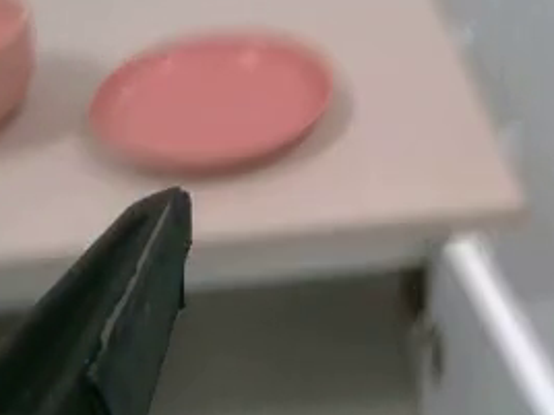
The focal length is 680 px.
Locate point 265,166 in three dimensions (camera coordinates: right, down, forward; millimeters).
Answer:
(-6, -26, 434)

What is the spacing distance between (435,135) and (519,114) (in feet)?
1.961

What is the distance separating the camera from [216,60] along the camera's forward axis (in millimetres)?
530

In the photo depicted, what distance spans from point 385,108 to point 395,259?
4.80 inches

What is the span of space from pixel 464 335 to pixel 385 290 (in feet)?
1.296

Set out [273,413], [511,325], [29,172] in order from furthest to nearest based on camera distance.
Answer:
[273,413]
[29,172]
[511,325]

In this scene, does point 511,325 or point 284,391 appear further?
point 284,391

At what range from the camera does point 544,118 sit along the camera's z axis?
977 mm

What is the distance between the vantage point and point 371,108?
47.5 centimetres

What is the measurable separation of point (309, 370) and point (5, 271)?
403mm

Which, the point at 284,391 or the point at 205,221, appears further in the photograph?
the point at 284,391

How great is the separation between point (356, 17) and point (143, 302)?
54.0 cm

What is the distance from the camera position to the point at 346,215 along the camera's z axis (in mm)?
389

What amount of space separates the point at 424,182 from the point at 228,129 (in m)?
0.147

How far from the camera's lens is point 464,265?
1.234 feet

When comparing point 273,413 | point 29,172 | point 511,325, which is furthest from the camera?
point 273,413

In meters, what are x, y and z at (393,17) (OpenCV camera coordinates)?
(0.105, -0.169, 0.596)

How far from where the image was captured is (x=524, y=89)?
3.100ft

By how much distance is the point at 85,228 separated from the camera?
407 mm

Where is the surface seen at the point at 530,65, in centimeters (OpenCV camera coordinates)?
(35.8, -20.4, 91.6)

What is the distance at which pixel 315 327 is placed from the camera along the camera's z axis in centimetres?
76.7

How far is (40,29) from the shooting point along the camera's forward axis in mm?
637

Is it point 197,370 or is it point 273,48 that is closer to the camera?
point 273,48
